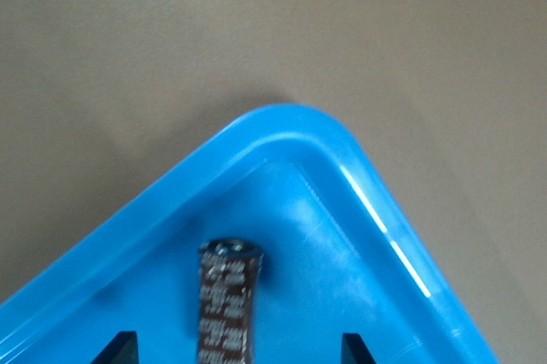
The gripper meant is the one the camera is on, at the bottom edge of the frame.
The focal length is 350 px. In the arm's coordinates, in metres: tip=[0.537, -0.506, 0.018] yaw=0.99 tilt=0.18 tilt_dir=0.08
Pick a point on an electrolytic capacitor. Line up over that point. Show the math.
Electrolytic capacitor: at (232, 261)
Where the gripper would land: (239, 352)
Error right in the image ≈ -0.002 m
Error up in the image ≈ 0.047 m
Image right, in the arm's axes = (cos(yaw), sin(yaw)) = (cos(0.99), sin(0.99)) = (0.549, 0.836)
Image up, in the arm's axes = (-sin(yaw), cos(yaw)) = (-0.836, 0.549)
Move = error right × image right + error up × image up = -0.002 × (0.549, 0.836) + 0.047 × (-0.836, 0.549) = (-0.040, 0.024) m
Target = tip + move = (0.537, -0.506) + (-0.040, 0.024) = (0.497, -0.482) m
Length of the move = √((-0.040)² + 0.024²) = 0.047 m
Lined up before the move (within 0.02 m)? 0.047 ≥ 0.02, so no
